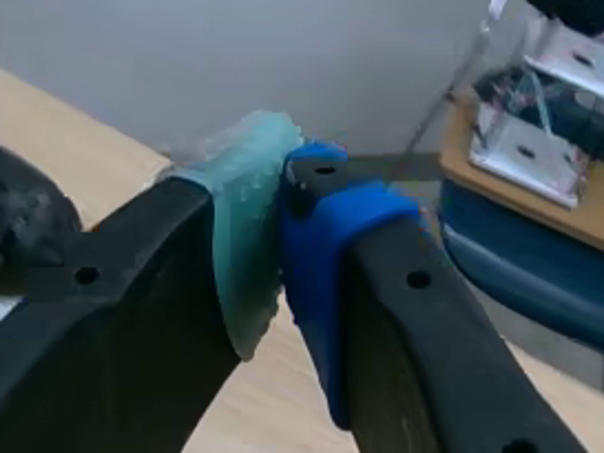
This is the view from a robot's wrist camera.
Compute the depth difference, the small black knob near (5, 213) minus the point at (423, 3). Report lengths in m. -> Approx. -1.10 meters.
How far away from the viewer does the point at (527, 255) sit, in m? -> Approx. 1.12 meters.
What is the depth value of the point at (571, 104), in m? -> Approx. 1.35 meters.
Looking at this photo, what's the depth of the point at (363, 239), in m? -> Approx. 0.10 meters.
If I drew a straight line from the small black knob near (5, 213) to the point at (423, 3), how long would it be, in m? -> Approx. 1.20 meters.
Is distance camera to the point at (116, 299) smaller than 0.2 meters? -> Yes.
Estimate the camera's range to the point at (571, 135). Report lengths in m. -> Approx. 1.30 meters.
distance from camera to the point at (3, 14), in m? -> Approx. 1.29 meters.
